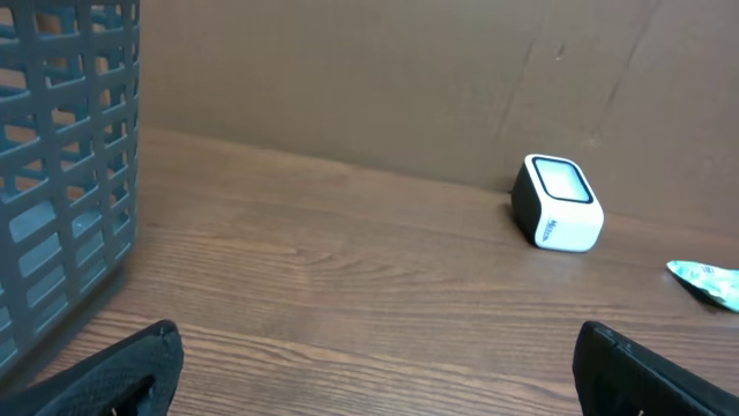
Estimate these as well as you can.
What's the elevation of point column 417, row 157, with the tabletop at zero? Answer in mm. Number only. 27
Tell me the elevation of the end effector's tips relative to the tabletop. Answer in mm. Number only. 172
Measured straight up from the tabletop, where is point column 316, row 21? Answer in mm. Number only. 201
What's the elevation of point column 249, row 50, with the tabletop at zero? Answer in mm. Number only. 142
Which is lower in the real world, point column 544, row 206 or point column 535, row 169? point column 544, row 206
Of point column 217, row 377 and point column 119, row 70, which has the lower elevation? point column 217, row 377
